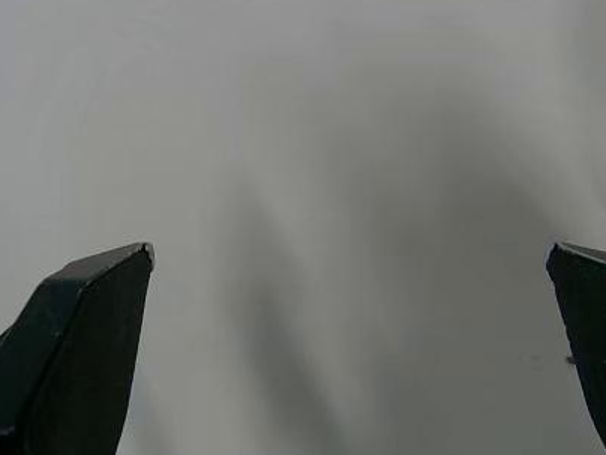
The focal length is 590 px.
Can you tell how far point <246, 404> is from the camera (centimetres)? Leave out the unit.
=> 16.7
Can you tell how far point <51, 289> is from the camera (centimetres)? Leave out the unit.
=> 7.6
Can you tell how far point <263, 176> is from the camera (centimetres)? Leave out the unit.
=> 19.2
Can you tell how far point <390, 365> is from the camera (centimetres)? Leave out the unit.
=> 15.7
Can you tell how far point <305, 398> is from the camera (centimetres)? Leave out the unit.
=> 16.3
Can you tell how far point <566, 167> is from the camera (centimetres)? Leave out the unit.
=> 15.6
